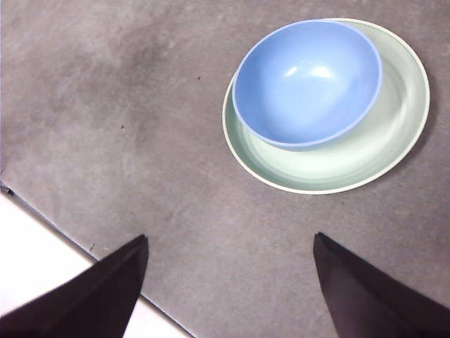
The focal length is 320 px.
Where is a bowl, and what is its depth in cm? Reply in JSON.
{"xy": [309, 80], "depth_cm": 36.0}
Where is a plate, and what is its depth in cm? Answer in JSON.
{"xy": [394, 134], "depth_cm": 30.1}
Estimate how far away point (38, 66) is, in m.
0.535
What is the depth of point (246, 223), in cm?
32.7
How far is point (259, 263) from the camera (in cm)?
30.8
